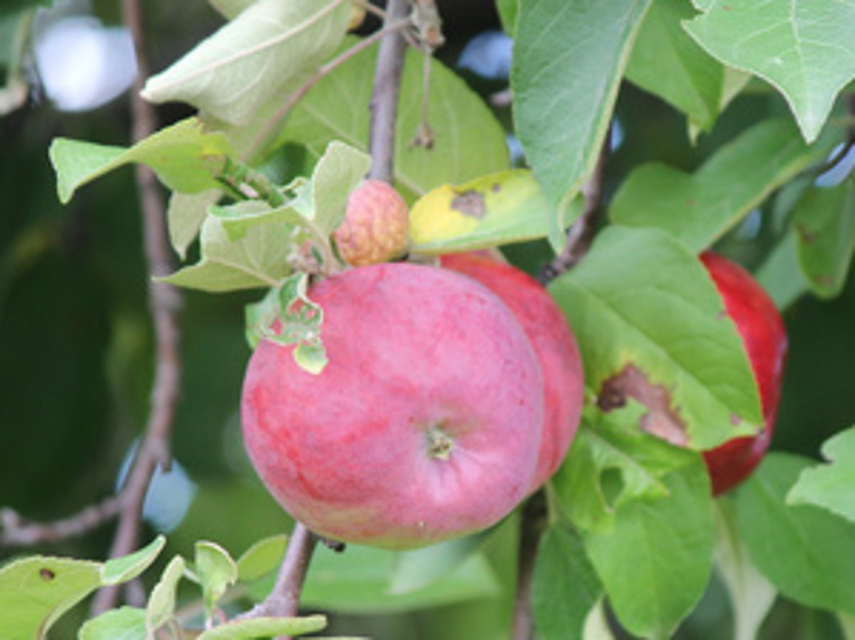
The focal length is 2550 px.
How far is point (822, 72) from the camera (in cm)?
52.7
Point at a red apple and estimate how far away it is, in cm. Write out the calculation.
Location: (398, 410)
Edges: (258, 472), (533, 350)
Span in pixels = √((533 − 258)² + (472 − 350)²) = 301 px
True span ≈ 6.7 cm
Distance from the camera = focal length × true span ÷ span in pixels = 2550 × 6.7 ÷ 301 = 56.8 cm
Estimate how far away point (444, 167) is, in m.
0.675
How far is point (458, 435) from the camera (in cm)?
57.1
